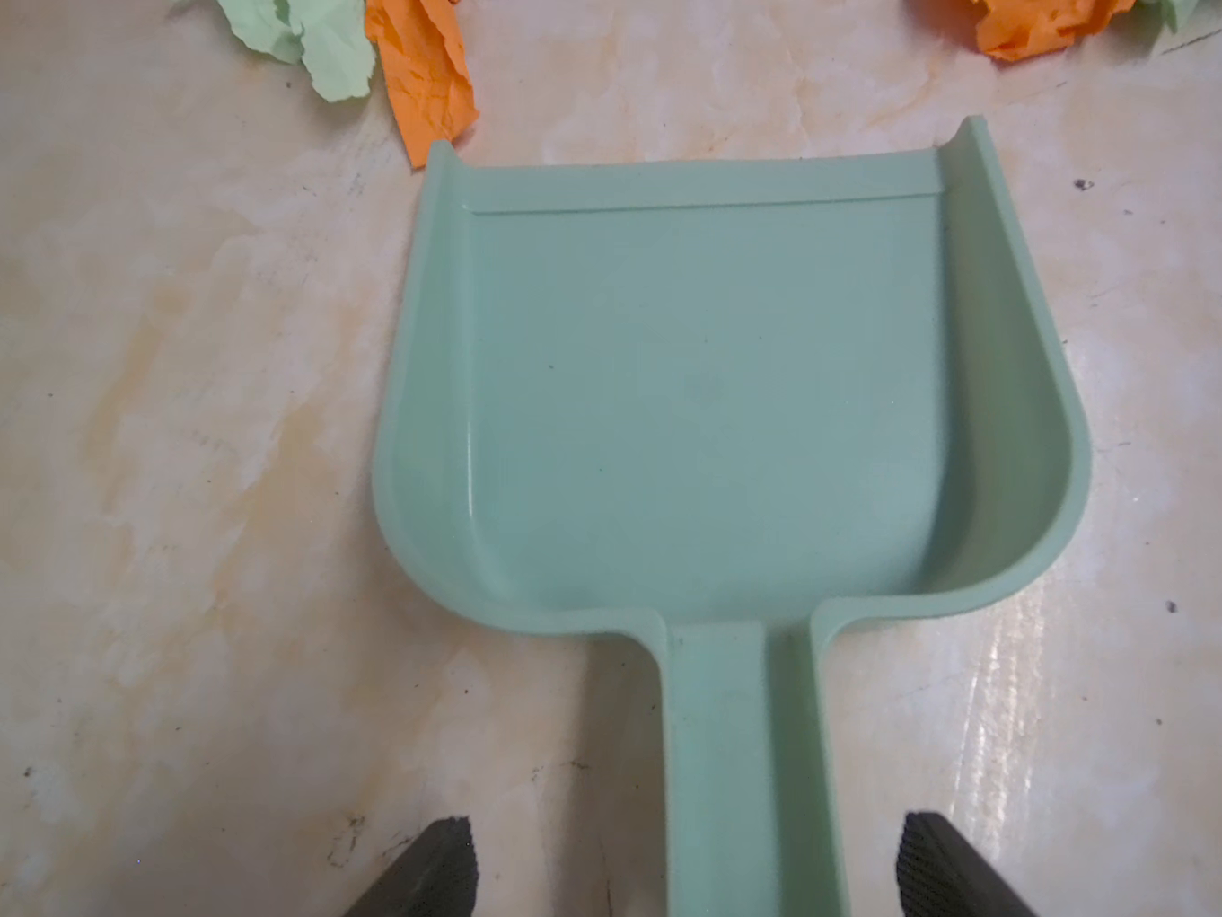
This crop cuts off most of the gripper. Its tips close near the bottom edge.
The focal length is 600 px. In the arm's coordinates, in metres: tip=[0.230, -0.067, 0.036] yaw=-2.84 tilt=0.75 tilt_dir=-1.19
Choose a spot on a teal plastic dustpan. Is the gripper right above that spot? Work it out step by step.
Teal plastic dustpan: at (734, 422)
Where the gripper would land: (676, 860)
Error right in the image ≈ 0.013 m
Error up in the image ≈ 0.084 m
Image right, in the arm's axes = (cos(yaw), sin(yaw)) = (cos(-2.84), sin(-2.84)) = (-0.955, -0.297)
Image up, in the arm's axes = (-sin(yaw), cos(yaw)) = (0.297, -0.955)
Move = error right × image right + error up × image up = 0.013 × (-0.955, -0.297) + 0.084 × (0.297, -0.955) = (0.013, -0.084) m
Goal = tip + move = (0.230, -0.067) + (0.013, -0.084) = (0.243, -0.151) m
Distance to move = √(0.013² + (-0.084)²) = 0.085 m
Lined up (within 0.02 m)? 0.085 ≥ 0.02, so no
